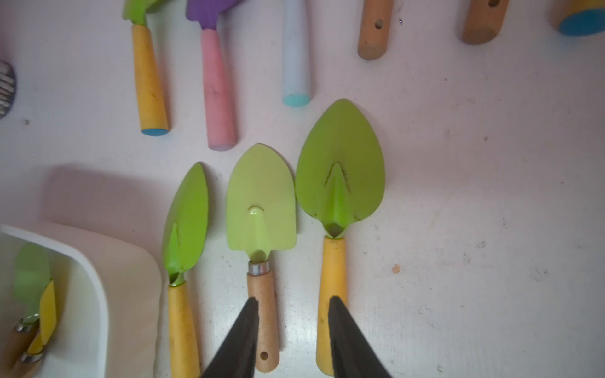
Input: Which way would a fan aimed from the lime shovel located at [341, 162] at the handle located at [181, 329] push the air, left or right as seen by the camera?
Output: Left
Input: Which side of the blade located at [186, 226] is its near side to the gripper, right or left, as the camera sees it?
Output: Right
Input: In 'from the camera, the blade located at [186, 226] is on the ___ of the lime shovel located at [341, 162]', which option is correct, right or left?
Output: Left
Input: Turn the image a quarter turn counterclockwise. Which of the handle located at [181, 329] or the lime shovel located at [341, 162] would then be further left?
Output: The lime shovel
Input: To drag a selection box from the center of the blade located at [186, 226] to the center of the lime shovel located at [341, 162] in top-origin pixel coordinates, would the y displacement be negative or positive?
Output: Negative
